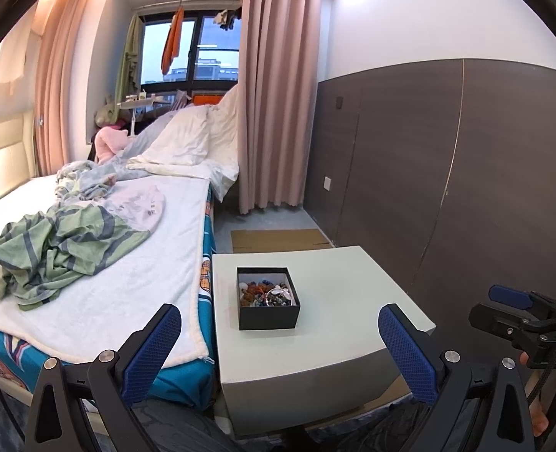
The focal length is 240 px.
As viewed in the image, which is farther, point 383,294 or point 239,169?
point 239,169

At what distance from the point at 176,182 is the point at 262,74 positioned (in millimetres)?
1091

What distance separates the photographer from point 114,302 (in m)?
0.39

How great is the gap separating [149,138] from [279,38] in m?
1.30

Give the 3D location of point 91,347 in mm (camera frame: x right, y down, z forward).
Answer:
(-328, 207, 274)

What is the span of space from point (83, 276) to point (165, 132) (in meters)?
1.55

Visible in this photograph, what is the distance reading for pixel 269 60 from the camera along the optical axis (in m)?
1.51

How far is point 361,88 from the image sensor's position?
1.21m

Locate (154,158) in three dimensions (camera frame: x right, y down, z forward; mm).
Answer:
(-829, -462, 1384)

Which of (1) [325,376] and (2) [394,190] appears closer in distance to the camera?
(1) [325,376]

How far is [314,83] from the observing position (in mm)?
1717

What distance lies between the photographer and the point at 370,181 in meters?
1.21

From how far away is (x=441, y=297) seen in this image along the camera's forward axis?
28.45 inches

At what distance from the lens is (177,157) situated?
54.37 inches

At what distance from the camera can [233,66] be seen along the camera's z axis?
2.42m

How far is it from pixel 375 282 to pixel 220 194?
106.5 cm

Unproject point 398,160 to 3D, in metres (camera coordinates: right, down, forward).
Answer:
(0.569, -0.314, 0.984)

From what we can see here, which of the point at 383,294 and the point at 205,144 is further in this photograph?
the point at 205,144

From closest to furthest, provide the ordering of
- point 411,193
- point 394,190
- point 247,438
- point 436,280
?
point 247,438
point 436,280
point 411,193
point 394,190

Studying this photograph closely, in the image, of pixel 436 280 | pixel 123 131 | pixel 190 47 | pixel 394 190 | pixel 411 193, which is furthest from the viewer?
pixel 190 47

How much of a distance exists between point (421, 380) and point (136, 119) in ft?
8.29

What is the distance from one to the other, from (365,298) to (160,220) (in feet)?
2.25

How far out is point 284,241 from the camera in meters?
1.65
